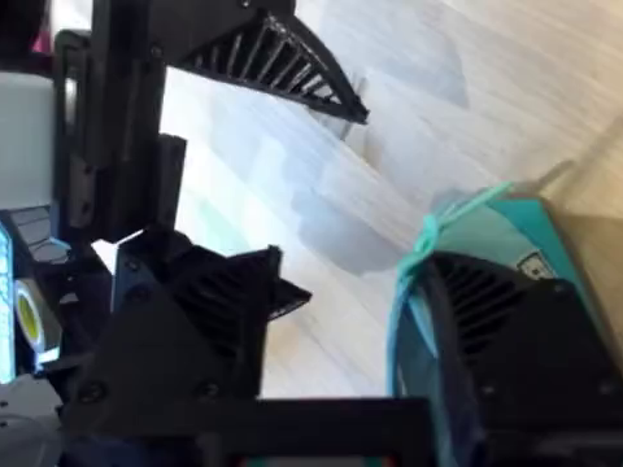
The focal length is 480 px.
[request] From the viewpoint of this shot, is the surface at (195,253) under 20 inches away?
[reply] yep
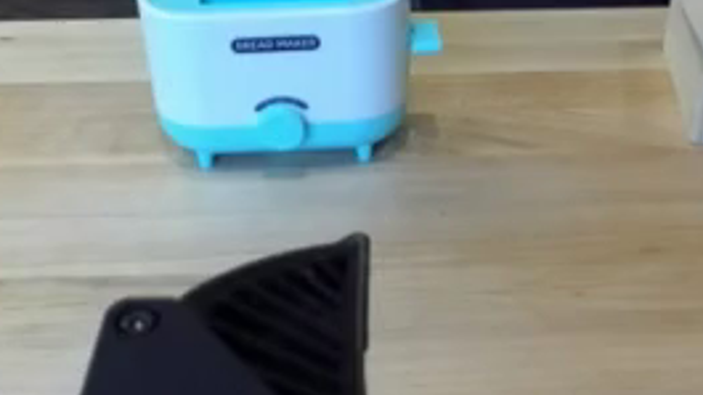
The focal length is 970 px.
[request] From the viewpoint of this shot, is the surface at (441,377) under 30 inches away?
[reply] yep
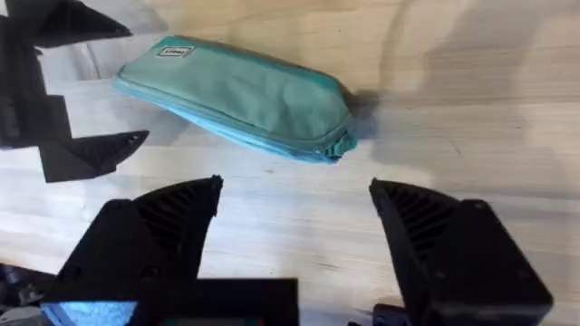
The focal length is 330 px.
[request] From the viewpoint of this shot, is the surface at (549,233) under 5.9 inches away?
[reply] nope
